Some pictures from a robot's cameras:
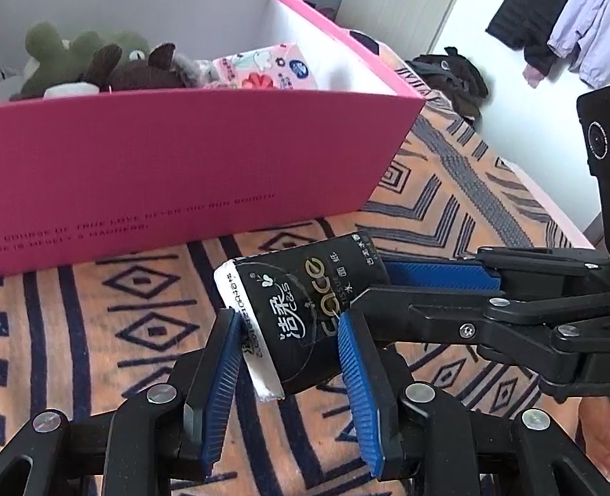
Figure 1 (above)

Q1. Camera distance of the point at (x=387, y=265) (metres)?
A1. 0.158 metres

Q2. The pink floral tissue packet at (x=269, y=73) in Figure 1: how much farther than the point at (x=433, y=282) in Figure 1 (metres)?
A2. 0.101 metres

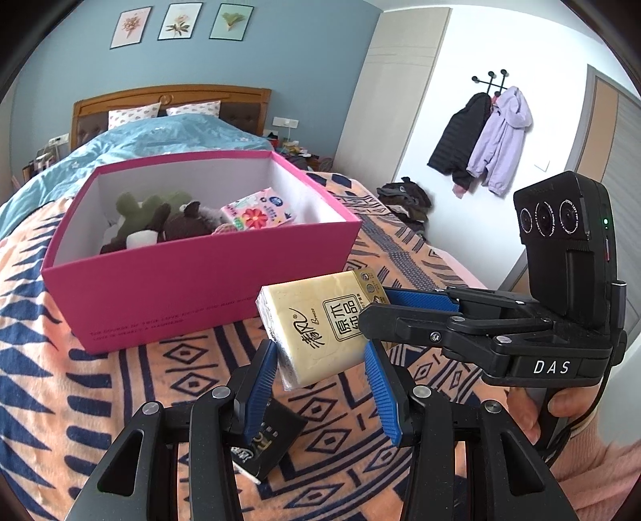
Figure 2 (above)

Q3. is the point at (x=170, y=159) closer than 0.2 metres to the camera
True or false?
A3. false

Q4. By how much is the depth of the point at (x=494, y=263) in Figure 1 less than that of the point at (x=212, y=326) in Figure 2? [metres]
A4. 0.064 metres

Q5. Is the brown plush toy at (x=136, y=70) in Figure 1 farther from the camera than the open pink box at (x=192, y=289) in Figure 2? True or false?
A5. true

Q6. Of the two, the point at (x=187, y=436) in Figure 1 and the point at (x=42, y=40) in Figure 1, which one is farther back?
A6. the point at (x=42, y=40) in Figure 1

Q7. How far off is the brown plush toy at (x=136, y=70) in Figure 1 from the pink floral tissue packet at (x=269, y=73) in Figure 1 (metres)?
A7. 0.094 metres

